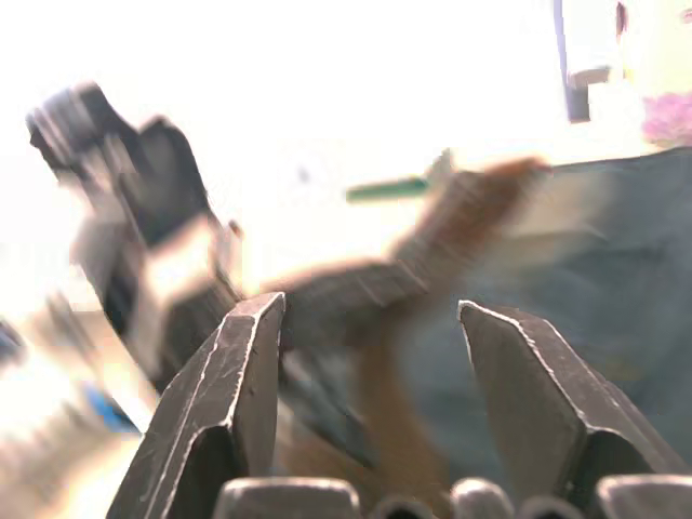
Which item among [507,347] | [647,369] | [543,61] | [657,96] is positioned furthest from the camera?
[543,61]

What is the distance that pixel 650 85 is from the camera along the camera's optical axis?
394 mm

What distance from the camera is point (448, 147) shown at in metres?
0.627

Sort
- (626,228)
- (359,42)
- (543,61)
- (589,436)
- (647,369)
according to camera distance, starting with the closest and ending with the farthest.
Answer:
(589,436)
(647,369)
(626,228)
(543,61)
(359,42)

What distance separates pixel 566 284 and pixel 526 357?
26.5 centimetres

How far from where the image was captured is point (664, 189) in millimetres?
352

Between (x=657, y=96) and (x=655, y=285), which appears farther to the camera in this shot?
(x=657, y=96)

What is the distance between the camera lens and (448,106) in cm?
85.3

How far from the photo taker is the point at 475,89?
2.649 feet

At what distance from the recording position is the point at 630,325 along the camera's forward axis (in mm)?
257

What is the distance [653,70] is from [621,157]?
0.268 ft

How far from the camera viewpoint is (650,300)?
0.863ft

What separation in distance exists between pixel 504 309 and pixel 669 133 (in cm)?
43.7

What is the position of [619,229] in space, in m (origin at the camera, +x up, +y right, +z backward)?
(0.024, 0.211, -0.329)

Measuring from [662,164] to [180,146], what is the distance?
2.847 ft

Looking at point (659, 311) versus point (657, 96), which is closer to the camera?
point (659, 311)

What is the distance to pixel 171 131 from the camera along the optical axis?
0.912 m

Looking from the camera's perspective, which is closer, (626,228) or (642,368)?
(642,368)

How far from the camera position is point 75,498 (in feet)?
0.961

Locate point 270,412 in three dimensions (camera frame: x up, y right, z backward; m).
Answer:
(-0.028, -0.014, -0.077)

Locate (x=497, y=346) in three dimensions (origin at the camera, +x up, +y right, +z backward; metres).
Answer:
(-0.017, 0.030, -0.084)

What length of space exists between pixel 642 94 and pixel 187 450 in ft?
1.629

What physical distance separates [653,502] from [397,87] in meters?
0.936
